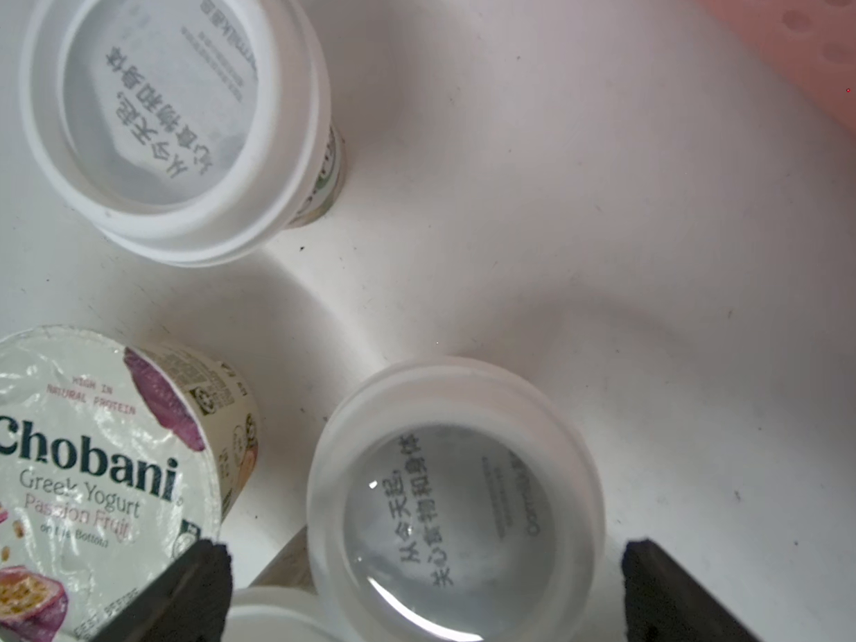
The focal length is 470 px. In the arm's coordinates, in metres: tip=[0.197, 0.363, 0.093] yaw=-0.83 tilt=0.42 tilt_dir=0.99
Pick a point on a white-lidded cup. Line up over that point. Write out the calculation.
White-lidded cup: at (453, 519)
Where the gripper would land: (421, 520)
Error right in the picture: about 0.008 m
Error up in the picture: about 0.001 m
Picture right, in the arm's axes = (cos(yaw), sin(yaw)) = (cos(-0.83), sin(-0.83)) = (0.675, -0.738)
Picture up, in the arm's axes = (-sin(yaw), cos(yaw)) = (0.738, 0.675)
Move = error right * picture right + error up * picture up = 0.008 * (0.675, -0.738) + 0.001 * (0.738, 0.675) = (0.006, -0.005) m
New position = tip + move = (0.197, 0.363) + (0.006, -0.005) = (0.203, 0.358) m
Distance to move = sqrt(0.006^2 + (-0.005)^2) = 0.008 m
Lined up before moving (within 0.02 m)? 0.008 < 0.02, so yes
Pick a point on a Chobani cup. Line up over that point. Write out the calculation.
Chobani cup: at (68, 484)
Where the gripper would land: (421, 520)
Error right in the picture: about -0.109 m
Error up in the picture: about -0.005 m, ignoring height (the point only appears above the landing spot because of the viewpoint)
Picture right, in the arm's axes = (cos(yaw), sin(yaw)) = (cos(-0.83), sin(-0.83)) = (0.675, -0.738)
Picture up, in the arm's axes = (-sin(yaw), cos(yaw)) = (0.738, 0.675)
Move = error right * picture right + error up * picture up = -0.109 * (0.675, -0.738) + (-0.005) * (0.738, 0.675) = (-0.077, 0.077) m
New position = tip + move = (0.197, 0.363) + (-0.077, 0.077) = (0.120, 0.440) m
Distance to move = sqrt((-0.077)^2 + 0.077^2) = 0.109 m
Lined up before moving (within 0.02 m)? 0.109 >= 0.02, so no
